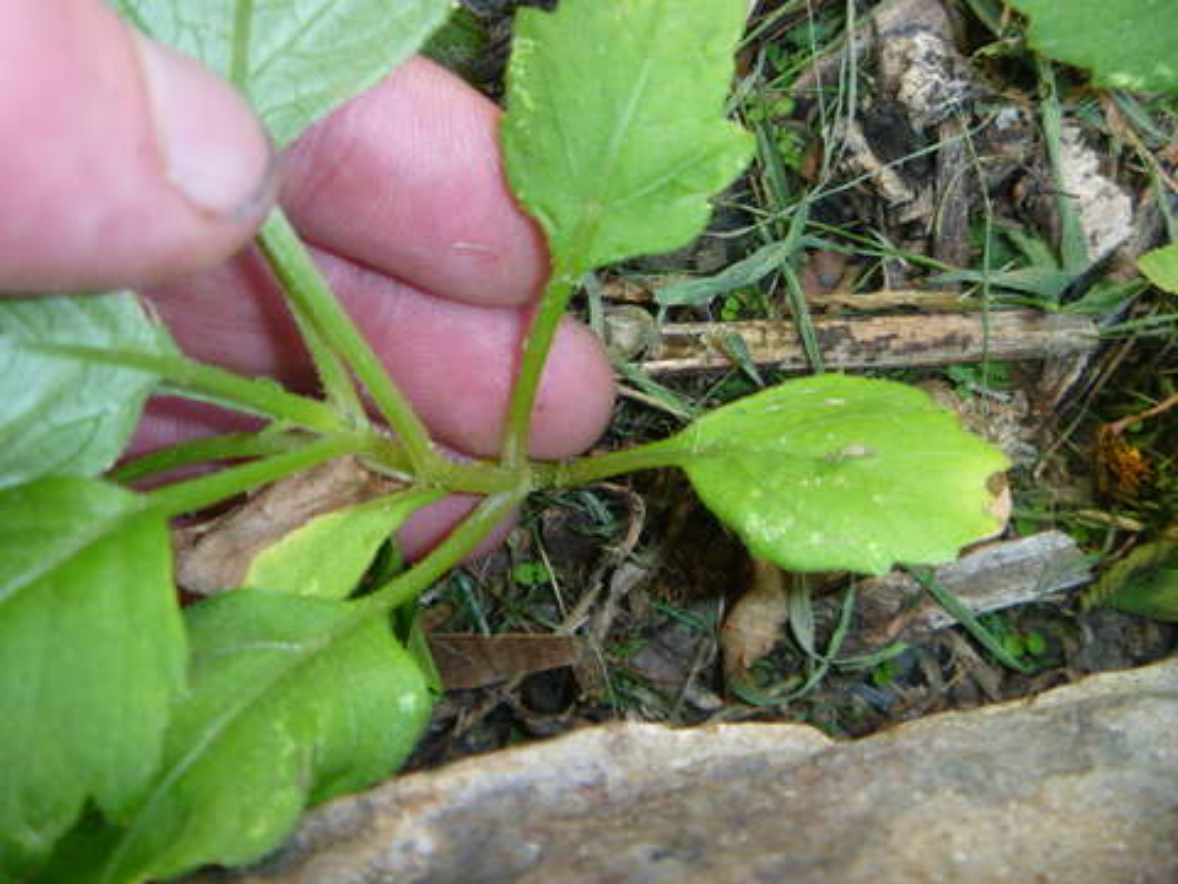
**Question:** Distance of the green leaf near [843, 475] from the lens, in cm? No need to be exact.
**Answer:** 19

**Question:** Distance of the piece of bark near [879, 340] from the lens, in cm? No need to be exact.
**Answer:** 22

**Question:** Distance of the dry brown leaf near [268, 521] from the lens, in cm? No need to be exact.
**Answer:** 20

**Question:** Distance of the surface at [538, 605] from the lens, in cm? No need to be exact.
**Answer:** 23

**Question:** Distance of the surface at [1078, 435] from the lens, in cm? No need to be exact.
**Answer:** 23

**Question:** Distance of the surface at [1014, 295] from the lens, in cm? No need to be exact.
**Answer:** 23

